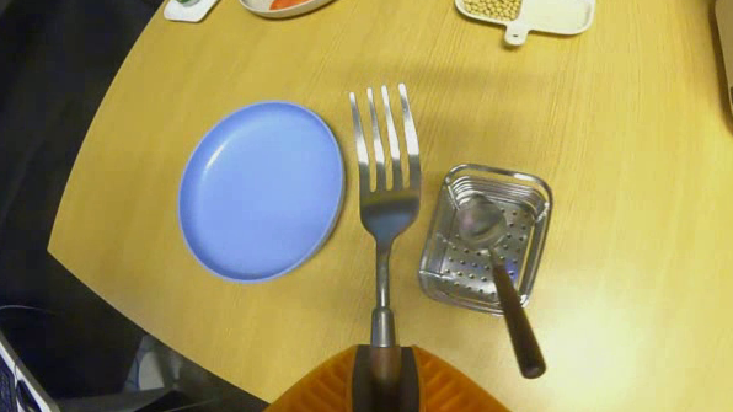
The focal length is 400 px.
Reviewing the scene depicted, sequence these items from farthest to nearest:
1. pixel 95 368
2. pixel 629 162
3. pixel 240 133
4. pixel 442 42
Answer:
1. pixel 95 368
2. pixel 240 133
3. pixel 442 42
4. pixel 629 162

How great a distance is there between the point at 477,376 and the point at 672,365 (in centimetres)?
17.0

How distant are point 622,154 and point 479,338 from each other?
8.61 inches

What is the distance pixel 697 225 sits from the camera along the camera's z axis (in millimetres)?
256

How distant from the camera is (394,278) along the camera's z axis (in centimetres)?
34.0

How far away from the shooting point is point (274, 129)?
0.414m

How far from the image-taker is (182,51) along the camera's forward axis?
0.524 meters

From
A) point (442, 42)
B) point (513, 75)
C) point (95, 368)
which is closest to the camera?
point (513, 75)

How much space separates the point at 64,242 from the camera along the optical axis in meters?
0.532

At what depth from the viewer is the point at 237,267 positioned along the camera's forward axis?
0.389 metres

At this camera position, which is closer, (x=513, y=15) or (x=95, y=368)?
(x=513, y=15)

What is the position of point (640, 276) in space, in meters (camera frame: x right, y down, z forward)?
(0.218, 0.067, 0.266)

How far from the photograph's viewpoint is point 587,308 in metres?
0.276

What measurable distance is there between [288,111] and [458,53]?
0.189 metres

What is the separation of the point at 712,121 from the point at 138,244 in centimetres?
67.1

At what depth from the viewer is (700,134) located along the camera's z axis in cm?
27.2

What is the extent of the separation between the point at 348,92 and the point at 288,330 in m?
0.281

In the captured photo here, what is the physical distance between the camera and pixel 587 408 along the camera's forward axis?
0.253m

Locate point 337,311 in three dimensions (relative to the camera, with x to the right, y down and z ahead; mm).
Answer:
(-27, 109, 352)

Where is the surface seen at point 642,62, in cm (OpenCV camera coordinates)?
(27.3, -16.4, 30.8)

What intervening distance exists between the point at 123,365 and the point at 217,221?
1.347 m

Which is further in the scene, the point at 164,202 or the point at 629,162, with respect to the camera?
the point at 164,202

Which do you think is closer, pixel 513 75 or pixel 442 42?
pixel 513 75
